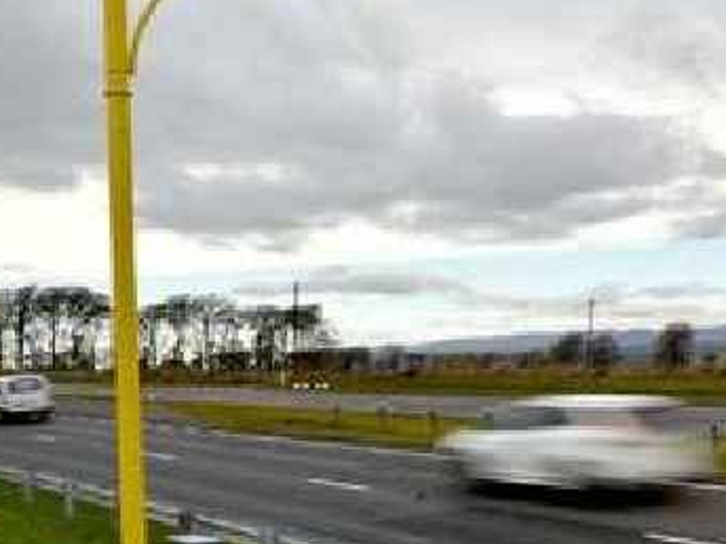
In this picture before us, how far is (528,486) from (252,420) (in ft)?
72.5

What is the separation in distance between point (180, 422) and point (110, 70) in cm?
3400

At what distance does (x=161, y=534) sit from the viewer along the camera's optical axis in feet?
55.1

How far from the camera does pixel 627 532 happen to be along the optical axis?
16.1m

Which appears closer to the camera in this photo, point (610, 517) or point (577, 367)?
point (610, 517)

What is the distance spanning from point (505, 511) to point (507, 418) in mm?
2638

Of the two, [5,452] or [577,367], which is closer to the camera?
[5,452]

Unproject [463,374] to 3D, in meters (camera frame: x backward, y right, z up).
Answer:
(-74.70, 6.12, -6.26)

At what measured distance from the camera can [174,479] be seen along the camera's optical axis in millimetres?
25050

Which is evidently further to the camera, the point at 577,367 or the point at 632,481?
the point at 577,367

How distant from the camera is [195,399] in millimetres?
63316

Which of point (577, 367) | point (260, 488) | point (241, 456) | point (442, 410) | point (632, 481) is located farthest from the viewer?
point (577, 367)

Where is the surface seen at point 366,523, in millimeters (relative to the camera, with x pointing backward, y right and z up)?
(-18042, 46, -3718)

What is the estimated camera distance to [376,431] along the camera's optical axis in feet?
116

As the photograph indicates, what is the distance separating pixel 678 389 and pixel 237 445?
2735 centimetres

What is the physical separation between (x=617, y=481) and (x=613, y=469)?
223 mm

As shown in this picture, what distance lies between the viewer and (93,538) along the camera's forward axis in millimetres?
16837

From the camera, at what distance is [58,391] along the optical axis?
7553cm

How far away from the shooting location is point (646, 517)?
56.9 feet

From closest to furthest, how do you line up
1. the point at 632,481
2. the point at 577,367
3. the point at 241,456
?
1. the point at 632,481
2. the point at 241,456
3. the point at 577,367

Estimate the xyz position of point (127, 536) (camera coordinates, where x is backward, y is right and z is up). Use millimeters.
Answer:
(-11450, -2139, -2431)

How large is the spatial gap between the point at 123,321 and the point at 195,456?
19.7 m

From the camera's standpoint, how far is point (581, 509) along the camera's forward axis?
61.4 feet
